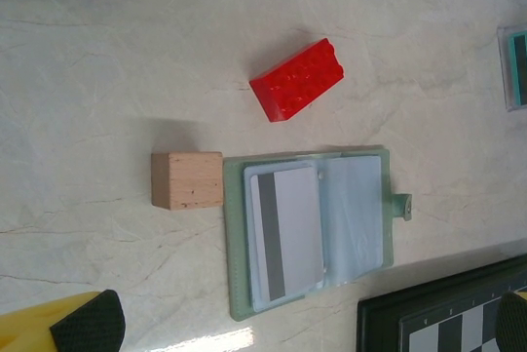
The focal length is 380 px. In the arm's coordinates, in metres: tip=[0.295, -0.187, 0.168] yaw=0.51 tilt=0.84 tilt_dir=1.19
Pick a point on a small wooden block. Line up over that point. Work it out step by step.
Small wooden block: pixel (187, 178)
Going straight down, the gripper lands at: (127, 241)
Offset right in the image ~ 0.020 m
Offset up in the image ~ 0.034 m
Image right, in the arm's axes = (cos(yaw), sin(yaw)) = (cos(0.51), sin(0.51)) = (0.873, 0.488)
Image up, in the arm's axes = (-sin(yaw), cos(yaw)) = (-0.488, 0.873)
Move = offset right * image right + offset up * image up = 0.020 * (0.873, 0.488) + 0.034 * (-0.488, 0.873) = (0.001, 0.039) m
New position = tip + move = (0.295, -0.187) + (0.001, 0.039) = (0.296, -0.148) m
Distance to move = sqrt(0.001**2 + 0.039**2) = 0.039 m
Lined up before moving (within 0.02 m)? 0.039 >= 0.02, so no
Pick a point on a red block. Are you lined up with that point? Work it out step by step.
Red block: pixel (295, 83)
Going straight down, the gripper lands at: (127, 241)
Offset right in the image ~ 0.097 m
Offset up in the image ~ 0.096 m
Image right, in the arm's axes = (cos(yaw), sin(yaw)) = (cos(0.51), sin(0.51)) = (0.873, 0.488)
Image up, in the arm's axes = (-sin(yaw), cos(yaw)) = (-0.488, 0.873)
Move = offset right * image right + offset up * image up = 0.097 * (0.873, 0.488) + 0.096 * (-0.488, 0.873) = (0.038, 0.131) m
New position = tip + move = (0.295, -0.187) + (0.038, 0.131) = (0.333, -0.056) m
Distance to move = sqrt(0.038**2 + 0.131**2) = 0.136 m
Lined up (within 0.02 m)? 0.136 >= 0.02, so no
